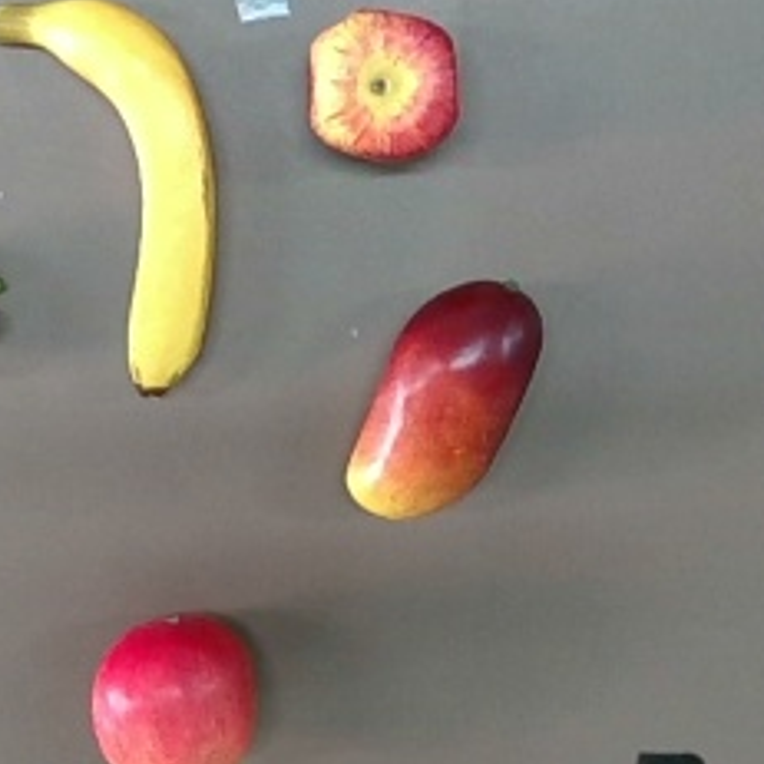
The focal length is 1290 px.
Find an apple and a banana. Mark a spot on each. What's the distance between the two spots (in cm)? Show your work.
Apple: at (385, 90), depth: about 54.6 cm
Banana: at (97, 41), depth: about 57.0 cm
Gap in the image plane: about 13.0 cm
Depth gap = 57.0 - 54.6 = 2.4 cm
Distance = sqrt(gap in the image plane^2 + depth gap^2) = sqrt(13.0^2 + 2.4^2) = 13.2 cm
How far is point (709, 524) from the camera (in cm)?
62.9
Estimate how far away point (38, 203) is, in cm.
60.7
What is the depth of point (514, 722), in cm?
64.2
